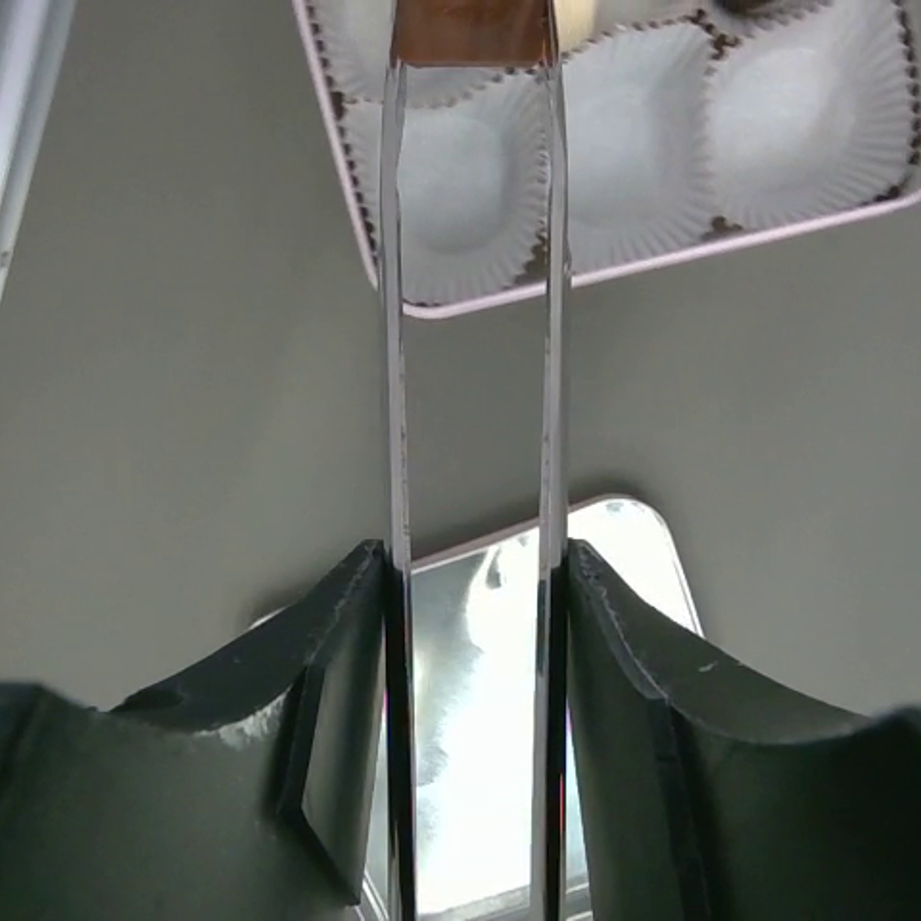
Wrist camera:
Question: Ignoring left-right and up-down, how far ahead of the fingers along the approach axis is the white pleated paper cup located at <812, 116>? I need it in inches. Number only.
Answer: 7.2

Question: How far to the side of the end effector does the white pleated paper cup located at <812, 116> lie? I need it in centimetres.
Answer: right by 11.9

